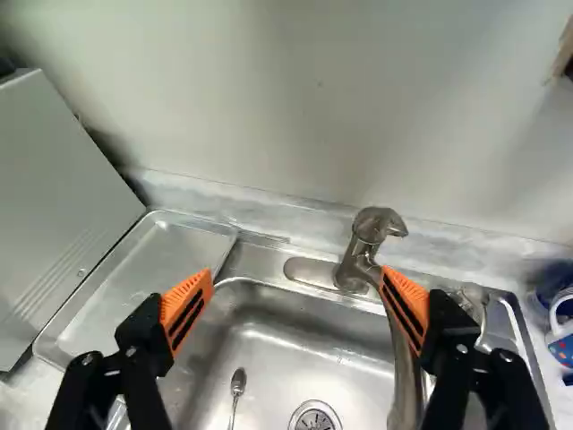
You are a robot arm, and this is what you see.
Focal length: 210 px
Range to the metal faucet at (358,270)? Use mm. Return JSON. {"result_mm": 305}
